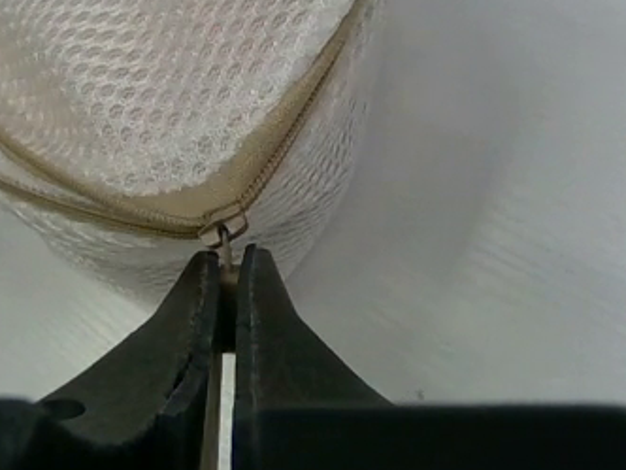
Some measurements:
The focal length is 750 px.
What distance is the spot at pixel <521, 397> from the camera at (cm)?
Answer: Looks like 23.4 cm.
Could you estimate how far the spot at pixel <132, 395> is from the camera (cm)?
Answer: Close to 7.9 cm.
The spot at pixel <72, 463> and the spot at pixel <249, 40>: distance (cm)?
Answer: About 10.8 cm apart.
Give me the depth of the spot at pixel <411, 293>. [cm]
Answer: I'd estimate 24.8 cm.
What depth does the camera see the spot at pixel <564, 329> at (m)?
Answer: About 0.234 m from the camera.
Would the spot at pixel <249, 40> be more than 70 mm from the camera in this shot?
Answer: Yes.
